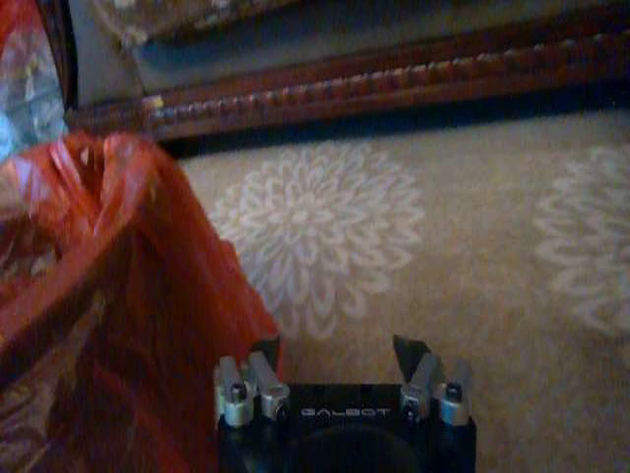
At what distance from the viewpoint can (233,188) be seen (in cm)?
73.9

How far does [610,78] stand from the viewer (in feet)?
1.689

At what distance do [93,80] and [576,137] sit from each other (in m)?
1.035

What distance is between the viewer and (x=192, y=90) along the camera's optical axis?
71.4 cm

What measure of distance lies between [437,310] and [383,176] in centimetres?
27.5

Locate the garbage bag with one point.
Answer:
(99,297)

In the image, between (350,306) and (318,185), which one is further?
(318,185)

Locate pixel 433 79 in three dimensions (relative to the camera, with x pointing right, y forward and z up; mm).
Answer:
(209, 579, 222)

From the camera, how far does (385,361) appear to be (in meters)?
0.393

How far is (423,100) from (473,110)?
182 millimetres

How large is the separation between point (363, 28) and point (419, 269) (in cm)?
34.5

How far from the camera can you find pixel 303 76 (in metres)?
0.640

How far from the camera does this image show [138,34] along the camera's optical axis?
59.7cm

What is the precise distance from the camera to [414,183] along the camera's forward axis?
59.9cm

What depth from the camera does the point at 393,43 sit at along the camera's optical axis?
0.581 metres

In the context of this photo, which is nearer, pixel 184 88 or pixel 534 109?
pixel 534 109

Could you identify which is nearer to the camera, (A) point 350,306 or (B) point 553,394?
(B) point 553,394

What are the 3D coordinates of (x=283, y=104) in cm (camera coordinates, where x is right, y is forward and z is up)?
(-7.2, 67.3, 21.7)
